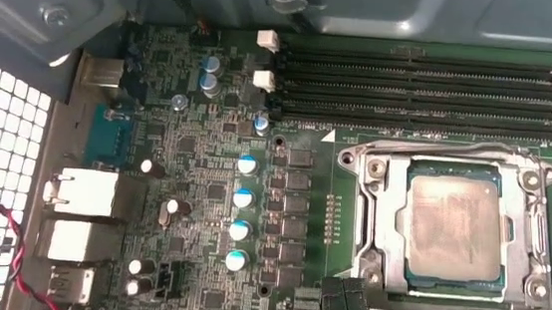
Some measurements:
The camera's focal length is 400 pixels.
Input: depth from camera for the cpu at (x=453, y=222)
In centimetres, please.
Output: 16.8
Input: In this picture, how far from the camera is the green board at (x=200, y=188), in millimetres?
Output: 179
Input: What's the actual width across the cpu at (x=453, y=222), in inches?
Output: 1.7
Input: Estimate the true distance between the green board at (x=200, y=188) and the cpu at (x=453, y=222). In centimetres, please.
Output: 11.2
